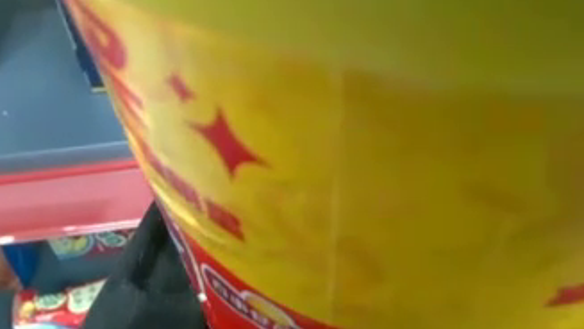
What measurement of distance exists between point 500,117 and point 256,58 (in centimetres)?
1.5

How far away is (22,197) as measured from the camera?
321 mm

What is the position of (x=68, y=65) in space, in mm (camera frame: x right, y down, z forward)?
(-133, -59, 352)

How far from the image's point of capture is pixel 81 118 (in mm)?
329

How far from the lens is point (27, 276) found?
68.1 cm

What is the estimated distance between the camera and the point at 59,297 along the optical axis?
2.039 feet

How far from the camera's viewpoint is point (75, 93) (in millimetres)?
340

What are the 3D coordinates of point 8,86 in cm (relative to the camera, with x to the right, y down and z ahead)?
(-16.4, -4.5, 34.3)

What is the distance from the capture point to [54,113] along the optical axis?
0.332 m

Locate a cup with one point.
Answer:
[459, 86]

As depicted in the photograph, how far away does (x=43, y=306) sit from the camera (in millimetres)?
614

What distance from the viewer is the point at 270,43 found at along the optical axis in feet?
0.115
